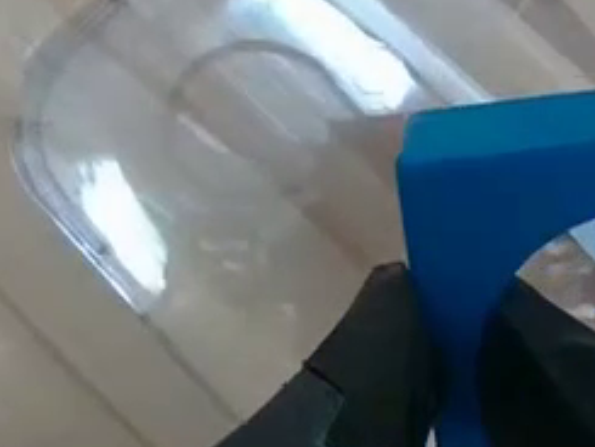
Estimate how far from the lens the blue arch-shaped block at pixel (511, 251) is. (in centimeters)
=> 9.2 cm
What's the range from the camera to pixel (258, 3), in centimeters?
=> 17.5 cm
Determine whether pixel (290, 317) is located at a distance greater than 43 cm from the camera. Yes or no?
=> no
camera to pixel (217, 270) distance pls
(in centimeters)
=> 17.9 cm
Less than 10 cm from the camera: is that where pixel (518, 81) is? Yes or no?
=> no
